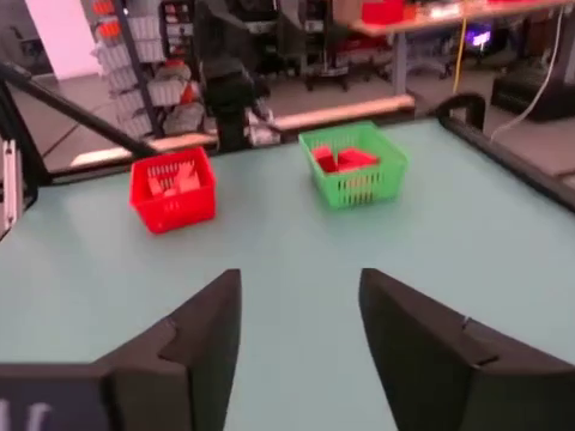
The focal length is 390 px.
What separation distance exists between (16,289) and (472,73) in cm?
361.9

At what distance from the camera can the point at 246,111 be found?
67.1 cm

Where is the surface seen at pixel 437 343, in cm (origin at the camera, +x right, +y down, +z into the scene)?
(2.6, 2.2, 6.9)

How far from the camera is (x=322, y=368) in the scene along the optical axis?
12.07 inches

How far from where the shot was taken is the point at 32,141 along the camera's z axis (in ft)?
2.051

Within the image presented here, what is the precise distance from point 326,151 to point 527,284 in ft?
0.953

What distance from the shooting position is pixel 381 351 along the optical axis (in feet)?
0.301

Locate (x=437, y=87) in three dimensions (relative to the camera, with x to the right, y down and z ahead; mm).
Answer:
(1172, -999, 3114)

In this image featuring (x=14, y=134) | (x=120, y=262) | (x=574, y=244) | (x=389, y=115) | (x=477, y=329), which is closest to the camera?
(x=477, y=329)

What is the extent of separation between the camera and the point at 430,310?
0.079 m

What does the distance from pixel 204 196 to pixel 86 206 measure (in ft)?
0.787

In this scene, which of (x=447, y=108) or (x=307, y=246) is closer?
(x=307, y=246)

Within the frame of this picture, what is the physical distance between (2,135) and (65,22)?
396.3 centimetres

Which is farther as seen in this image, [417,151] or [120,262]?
[417,151]

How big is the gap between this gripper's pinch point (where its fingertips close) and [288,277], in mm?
296

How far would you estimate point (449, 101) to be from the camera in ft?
2.205

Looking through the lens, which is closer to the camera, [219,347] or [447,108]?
[219,347]

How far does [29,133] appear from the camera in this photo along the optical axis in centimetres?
61.5

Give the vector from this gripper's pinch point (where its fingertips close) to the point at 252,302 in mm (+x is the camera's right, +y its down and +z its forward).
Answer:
(-38, 65, 267)

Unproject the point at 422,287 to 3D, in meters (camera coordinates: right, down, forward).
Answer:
(0.124, 0.067, 0.368)

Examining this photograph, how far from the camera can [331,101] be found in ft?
10.857

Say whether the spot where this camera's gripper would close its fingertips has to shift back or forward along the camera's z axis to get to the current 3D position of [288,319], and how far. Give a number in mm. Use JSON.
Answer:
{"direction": "forward", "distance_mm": 245}

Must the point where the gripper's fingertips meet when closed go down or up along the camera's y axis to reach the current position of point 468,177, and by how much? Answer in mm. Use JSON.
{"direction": "up", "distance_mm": 68}

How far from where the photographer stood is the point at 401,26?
2082mm

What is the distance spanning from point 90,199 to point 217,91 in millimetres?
272

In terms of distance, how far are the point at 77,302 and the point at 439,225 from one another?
1.328 ft

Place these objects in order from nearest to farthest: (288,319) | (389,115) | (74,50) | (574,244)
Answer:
1. (288,319)
2. (574,244)
3. (389,115)
4. (74,50)
